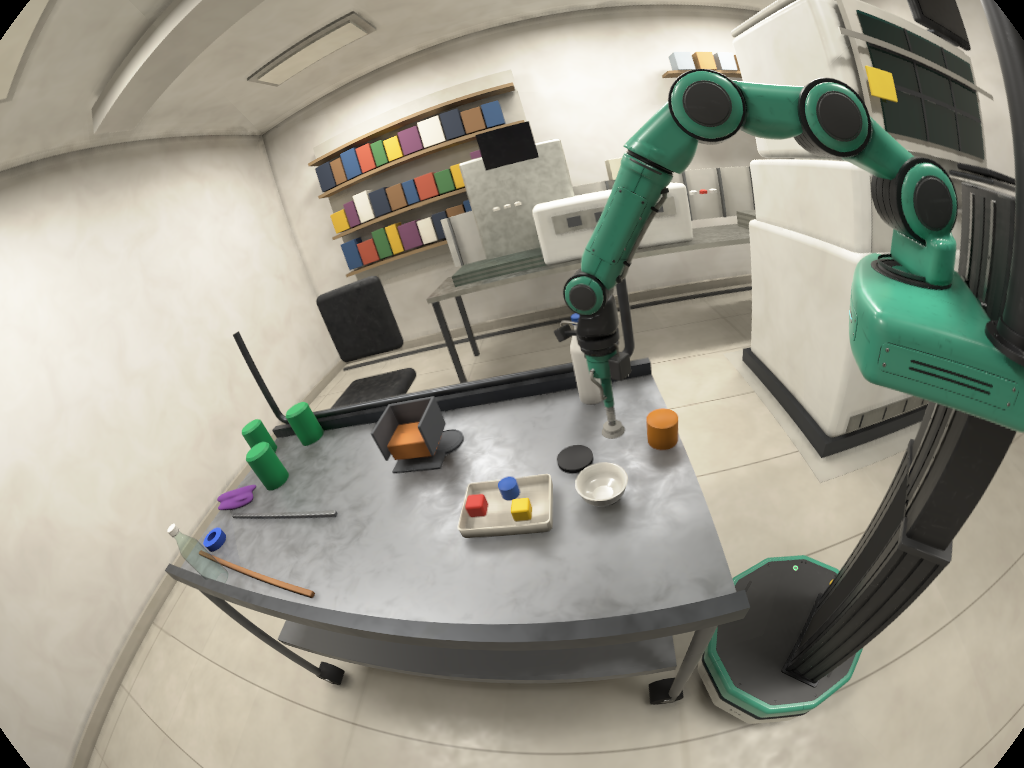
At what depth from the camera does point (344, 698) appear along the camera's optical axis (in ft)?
3.373

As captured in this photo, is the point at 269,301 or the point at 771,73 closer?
the point at 771,73

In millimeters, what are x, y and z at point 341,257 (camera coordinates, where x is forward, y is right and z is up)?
(3938, -2032, 1508)

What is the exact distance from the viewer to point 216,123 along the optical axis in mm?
2204

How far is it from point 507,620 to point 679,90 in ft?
2.500

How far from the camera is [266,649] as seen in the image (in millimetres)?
1240

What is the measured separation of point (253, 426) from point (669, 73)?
13.446 ft

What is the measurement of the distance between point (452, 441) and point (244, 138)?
4.609 m

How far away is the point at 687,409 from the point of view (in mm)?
2111

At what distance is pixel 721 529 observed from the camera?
135.3cm

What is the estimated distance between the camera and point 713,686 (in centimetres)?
73.7

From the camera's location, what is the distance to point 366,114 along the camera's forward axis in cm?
306.2

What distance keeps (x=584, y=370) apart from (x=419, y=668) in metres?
0.956

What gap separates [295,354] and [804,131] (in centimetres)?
445.8

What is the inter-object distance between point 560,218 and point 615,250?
217.7 cm

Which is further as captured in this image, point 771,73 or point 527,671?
point 771,73

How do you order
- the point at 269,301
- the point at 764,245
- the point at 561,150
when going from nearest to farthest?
the point at 764,245 → the point at 561,150 → the point at 269,301

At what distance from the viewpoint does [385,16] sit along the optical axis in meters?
1.813

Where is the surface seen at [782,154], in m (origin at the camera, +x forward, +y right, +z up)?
(1.329, 1.430, 1.213)

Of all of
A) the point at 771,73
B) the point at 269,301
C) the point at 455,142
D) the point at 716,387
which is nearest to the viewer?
the point at 771,73

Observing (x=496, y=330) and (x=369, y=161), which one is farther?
(x=496, y=330)

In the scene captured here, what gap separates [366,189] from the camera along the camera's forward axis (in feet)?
11.177

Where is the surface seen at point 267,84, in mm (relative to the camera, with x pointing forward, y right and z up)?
(2043, -2202, 2698)
